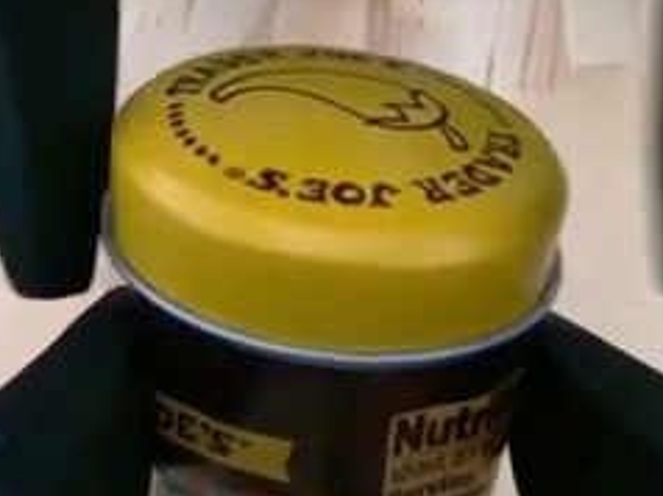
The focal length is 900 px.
I'm wondering whether the yellow lid at 341,190 is less wide than 5.6cm. Answer: Yes
The yellow lid at 341,190 is how far from the camera? Roughly is fine. Answer: 8cm
